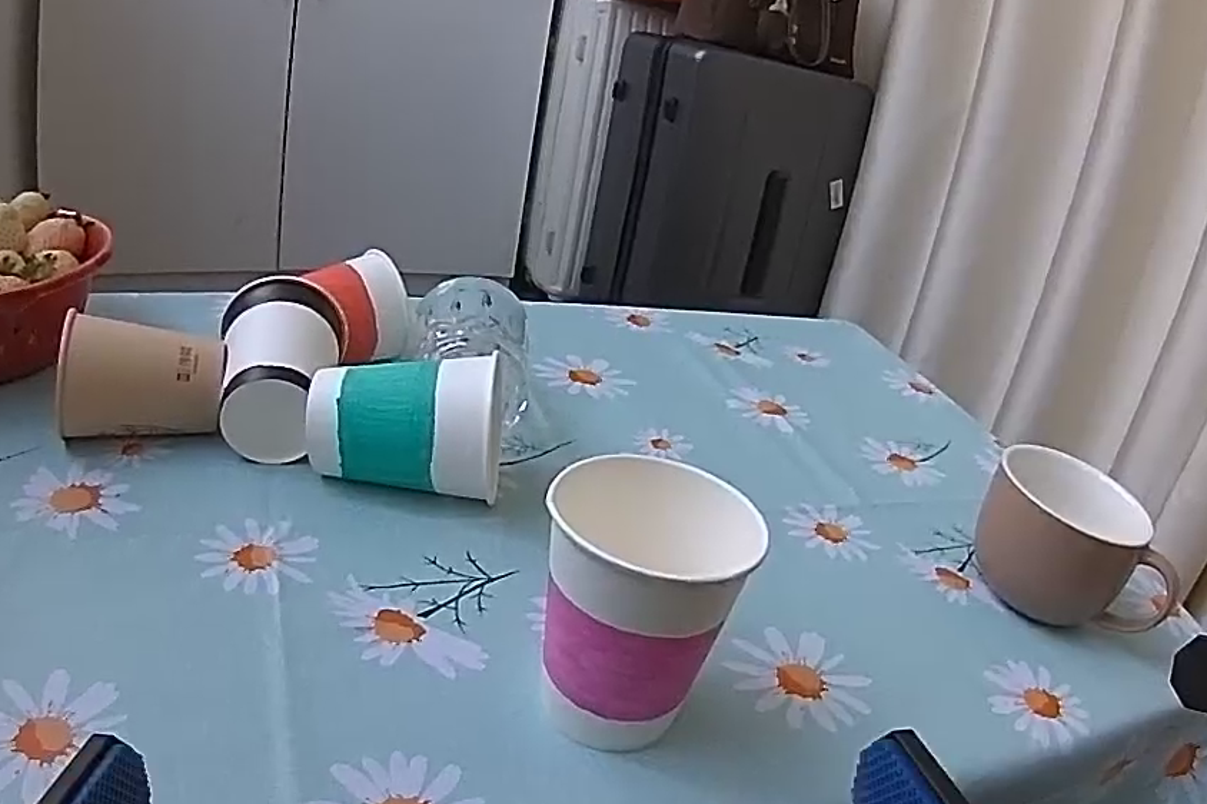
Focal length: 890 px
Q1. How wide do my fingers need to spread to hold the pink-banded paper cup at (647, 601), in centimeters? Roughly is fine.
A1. The pink-banded paper cup at (647, 601): about 6 cm.

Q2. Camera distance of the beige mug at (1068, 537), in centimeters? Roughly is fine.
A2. Depth: 38 cm.

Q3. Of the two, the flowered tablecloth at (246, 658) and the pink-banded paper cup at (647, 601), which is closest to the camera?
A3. Should be the pink-banded paper cup.

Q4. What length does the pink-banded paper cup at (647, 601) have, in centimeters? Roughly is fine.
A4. It comes to about 10 cm.

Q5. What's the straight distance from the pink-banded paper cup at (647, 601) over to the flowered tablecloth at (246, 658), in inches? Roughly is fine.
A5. 6 in

